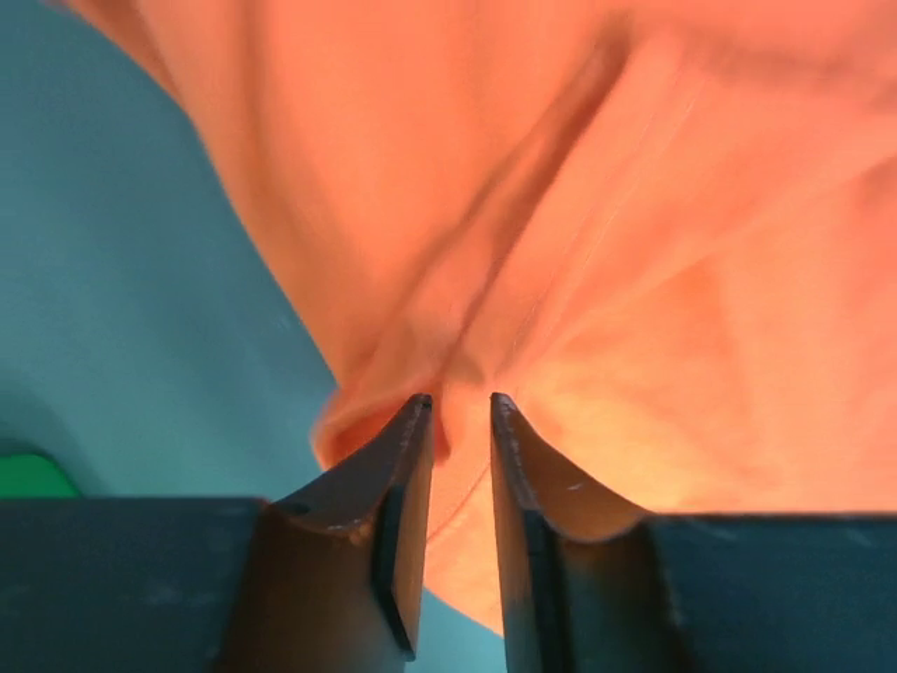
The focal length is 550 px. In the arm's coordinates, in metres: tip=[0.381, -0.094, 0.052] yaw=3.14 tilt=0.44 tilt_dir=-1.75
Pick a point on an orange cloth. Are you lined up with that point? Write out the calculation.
Orange cloth: at (611, 213)
Going straight down, the gripper lands at: (456, 384)
Gap right in the image ≈ 0.043 m
Gap up in the image ≈ 0.047 m
Image right, in the arm's axes = (cos(yaw), sin(yaw)) = (cos(3.14), sin(3.14)) = (-1.000, 0.002)
Image up, in the arm's axes = (-sin(yaw), cos(yaw)) = (-0.002, -1.000)
Move = gap right × image right + gap up × image up = 0.043 × (-1.000, 0.002) + 0.047 × (-0.002, -1.000) = (-0.043, -0.047) m
Goal = tip + move = (0.381, -0.094) + (-0.043, -0.047) = (0.338, -0.141) m
Length of the move = √((-0.043)² + (-0.047)²) = 0.064 m
Lined up (within 0.02 m)? 0.064 ≥ 0.02, so no
